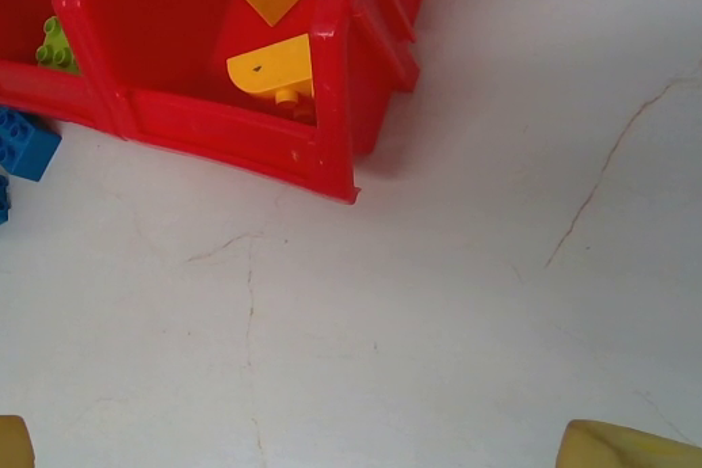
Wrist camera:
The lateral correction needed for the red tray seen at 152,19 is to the left.
